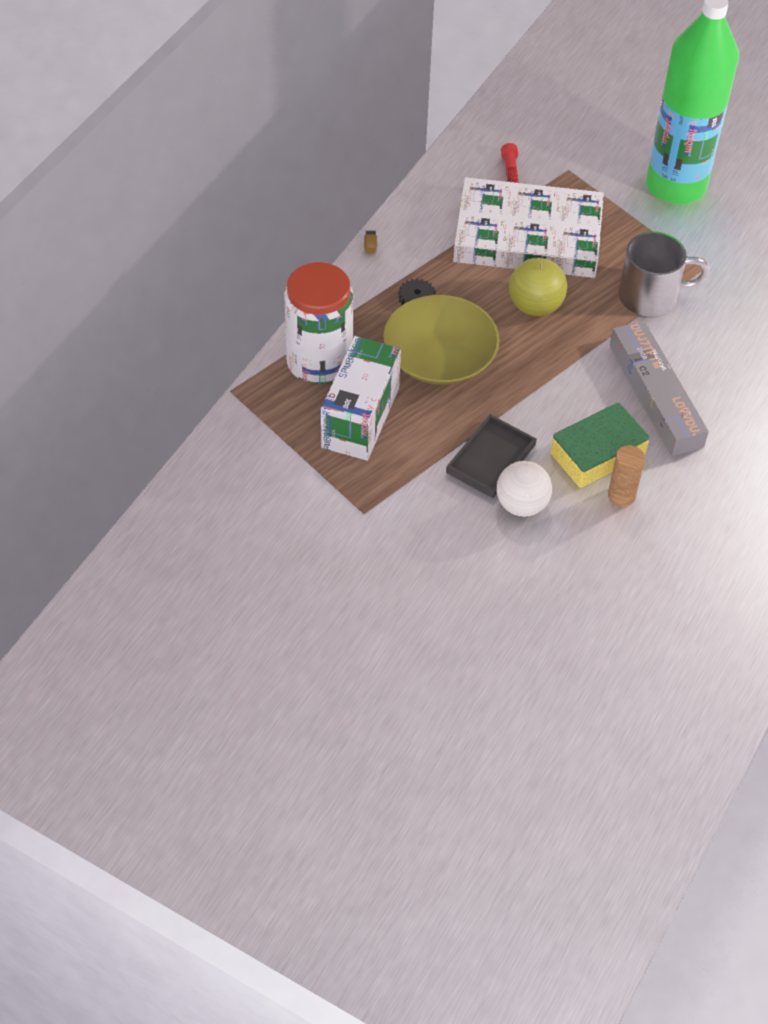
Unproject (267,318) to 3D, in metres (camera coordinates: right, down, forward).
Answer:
(-0.210, -0.348, 3.024)

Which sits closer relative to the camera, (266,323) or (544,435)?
(544,435)

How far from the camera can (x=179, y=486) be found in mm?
2064

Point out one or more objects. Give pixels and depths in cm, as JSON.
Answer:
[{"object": "tray", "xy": [490, 454], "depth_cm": 209.8}, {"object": "jar", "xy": [318, 321], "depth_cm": 205.8}]

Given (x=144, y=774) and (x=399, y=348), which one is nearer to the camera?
(x=144, y=774)

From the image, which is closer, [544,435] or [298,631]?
[298,631]

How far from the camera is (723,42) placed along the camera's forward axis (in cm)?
217.1

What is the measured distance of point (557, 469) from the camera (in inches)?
82.40

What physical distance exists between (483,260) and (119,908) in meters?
1.23

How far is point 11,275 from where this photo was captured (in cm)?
220.9

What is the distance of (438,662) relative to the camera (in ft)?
6.32

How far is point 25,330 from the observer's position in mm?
2300

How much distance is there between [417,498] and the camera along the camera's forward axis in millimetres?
2062

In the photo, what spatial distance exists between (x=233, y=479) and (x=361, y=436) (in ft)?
0.55

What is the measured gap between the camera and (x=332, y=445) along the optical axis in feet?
6.86

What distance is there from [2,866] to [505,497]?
0.84 m

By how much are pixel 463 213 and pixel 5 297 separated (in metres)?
0.63

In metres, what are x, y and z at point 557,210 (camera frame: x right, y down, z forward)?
(0.238, -0.414, 2.311)
